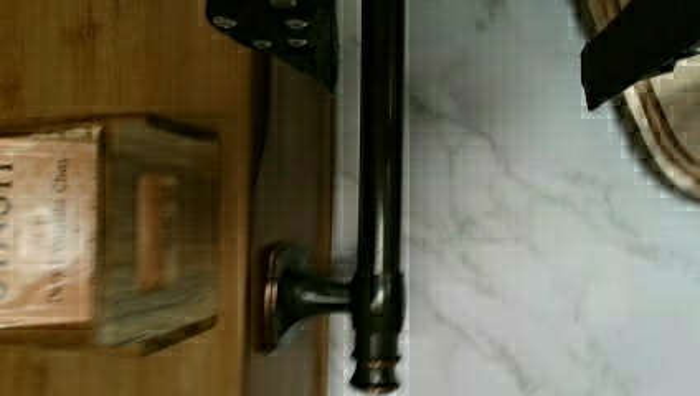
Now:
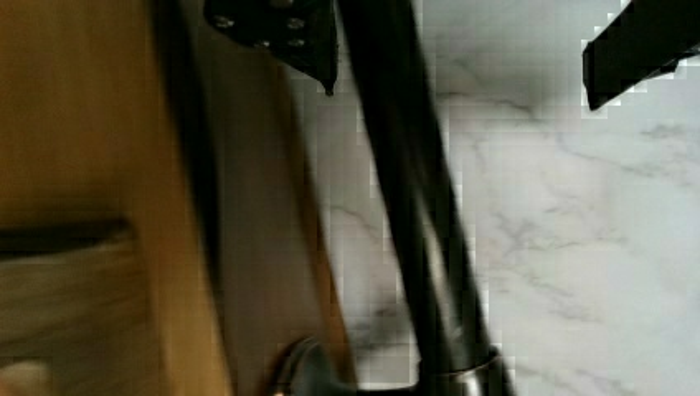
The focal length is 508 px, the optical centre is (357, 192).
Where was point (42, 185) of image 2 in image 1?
[181, 108]
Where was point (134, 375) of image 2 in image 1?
[205, 206]
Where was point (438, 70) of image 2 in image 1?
[437, 97]
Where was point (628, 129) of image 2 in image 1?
[556, 170]
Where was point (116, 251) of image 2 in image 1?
[211, 147]
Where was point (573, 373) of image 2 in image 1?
[475, 329]
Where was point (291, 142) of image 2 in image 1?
[324, 122]
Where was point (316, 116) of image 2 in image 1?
[347, 109]
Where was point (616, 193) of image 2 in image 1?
[536, 213]
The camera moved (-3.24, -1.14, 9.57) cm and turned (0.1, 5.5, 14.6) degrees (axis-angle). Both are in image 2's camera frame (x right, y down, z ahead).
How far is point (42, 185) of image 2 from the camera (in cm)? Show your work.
In image 1: (181, 108)
Lens distortion: small
With the camera's turn undone = (181, 108) rotated by (-0.1, -5.5, -14.6) degrees = (109, 161)
Disparity in x = 109 - 42 = 67 px
Pixels from centre = 109 - 357 = -248 px
Depth = (focal length * move right - pixels from centre * move ahead) / disparity = (508 * (-3.24) - (-248) * 9.57) / 67 = (-1645.92 - (-2373.36)) / 67 = 727.44 / 67 = 10.9 cm
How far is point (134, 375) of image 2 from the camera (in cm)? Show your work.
In image 1: (205, 206)
Lens distortion: small
With the camera's turn undone = (205, 206) rotated by (-0.1, -5.5, -14.6) degrees = (160, 253)
Disparity in y = 253 - 375 = -122 px
Pixels from centre = 253 - 192 = 61 px
Depth = (focal length * move down - pixels from centre * move ahead) / disparity = (508 * (-1.14) - 61 * 9.57) / (-122) = (-579.12 - 583.77) / (-122) = -1162.89 / (-122) = 9.5 cm
